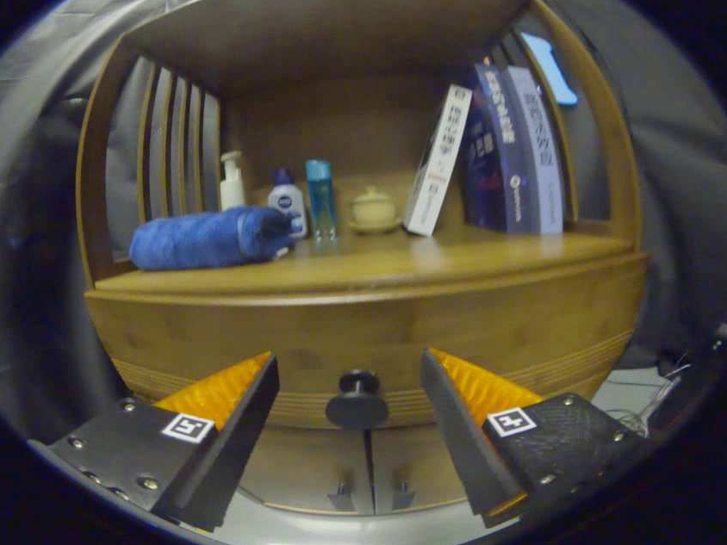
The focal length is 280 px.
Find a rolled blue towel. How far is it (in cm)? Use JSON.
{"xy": [210, 238], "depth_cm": 25.0}
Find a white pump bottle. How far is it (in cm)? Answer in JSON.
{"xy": [233, 180], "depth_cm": 45.5}
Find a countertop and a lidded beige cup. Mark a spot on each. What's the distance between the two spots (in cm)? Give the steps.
Countertop: pixel (378, 264), depth ≈ 22.6 cm
Lidded beige cup: pixel (374, 210), depth ≈ 42.0 cm
Gap across the image ≈ 8.3 cm
Depth gap = 42.0 − 22.6 = 19.4 cm
Total distance = √(gap across the image² + depth gap²) = √(8.3² + 19.4²) = 21.1 cm
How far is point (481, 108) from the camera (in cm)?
30.5
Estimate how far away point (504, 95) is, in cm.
27.3
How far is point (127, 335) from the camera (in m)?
0.194
